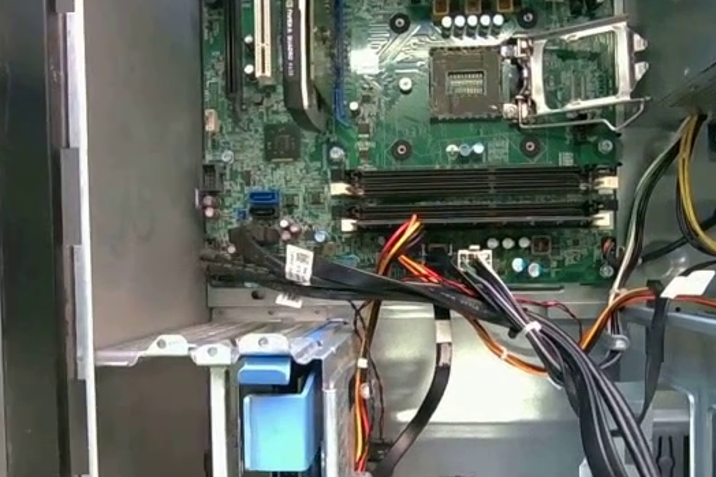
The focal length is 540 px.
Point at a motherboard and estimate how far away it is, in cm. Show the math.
Position in the image: (387, 84)
Endpoints: (204, 110), (616, 117)
Span in pixels = √((616 - 204)² + (117 - 110)²) = 412 px
True span ≈ 23.8 cm
Depth = focal length × true span / span in pixels = 540 × 23.8 / 412 = 31.2 cm
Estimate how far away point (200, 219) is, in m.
0.33
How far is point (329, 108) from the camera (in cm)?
30.0
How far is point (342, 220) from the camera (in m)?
0.30
